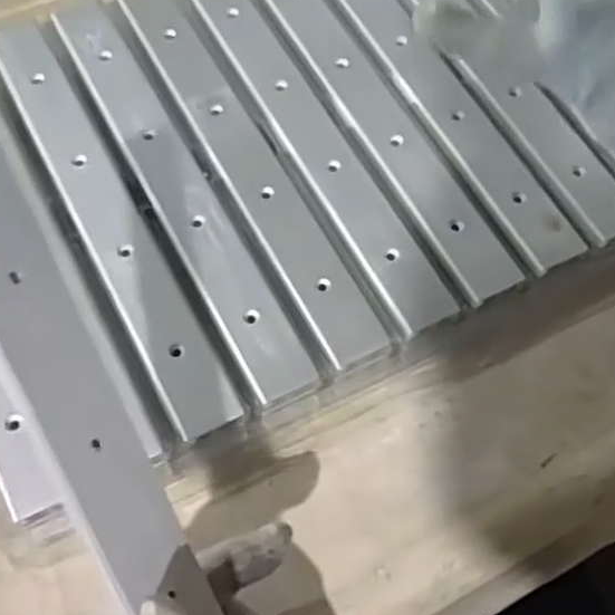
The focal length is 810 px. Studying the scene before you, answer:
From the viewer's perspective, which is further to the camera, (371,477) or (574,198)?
(574,198)

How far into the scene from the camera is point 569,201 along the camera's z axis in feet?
1.388

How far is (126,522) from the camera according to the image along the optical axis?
27.1 cm

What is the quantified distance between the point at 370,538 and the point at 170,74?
26.6 cm

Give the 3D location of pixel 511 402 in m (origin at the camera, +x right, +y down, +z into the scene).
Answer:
(0.104, 0.049, 0.412)

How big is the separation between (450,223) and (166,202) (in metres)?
0.144

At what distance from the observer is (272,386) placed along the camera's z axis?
371 mm

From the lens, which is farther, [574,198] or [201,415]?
[574,198]

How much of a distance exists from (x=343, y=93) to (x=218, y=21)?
8.4 centimetres

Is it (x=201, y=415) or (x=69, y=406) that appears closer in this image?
(x=69, y=406)

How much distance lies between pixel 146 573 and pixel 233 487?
0.366ft

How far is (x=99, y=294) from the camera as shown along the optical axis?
385 mm

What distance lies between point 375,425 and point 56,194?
0.197 m

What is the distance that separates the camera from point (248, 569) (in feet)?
1.003

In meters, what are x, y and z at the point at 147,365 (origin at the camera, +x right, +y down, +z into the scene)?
(-0.073, 0.027, 0.370)

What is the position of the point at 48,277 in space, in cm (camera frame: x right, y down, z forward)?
(-8.6, -1.0, 26.8)

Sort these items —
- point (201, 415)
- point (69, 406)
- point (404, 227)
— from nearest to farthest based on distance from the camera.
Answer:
point (69, 406) → point (201, 415) → point (404, 227)

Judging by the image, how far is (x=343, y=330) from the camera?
0.386 meters

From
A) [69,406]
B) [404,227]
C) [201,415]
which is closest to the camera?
[69,406]

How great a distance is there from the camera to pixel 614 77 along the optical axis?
387 millimetres

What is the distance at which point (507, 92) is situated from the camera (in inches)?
17.94

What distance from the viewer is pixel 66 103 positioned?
43.0cm

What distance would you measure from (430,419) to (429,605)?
8.9cm
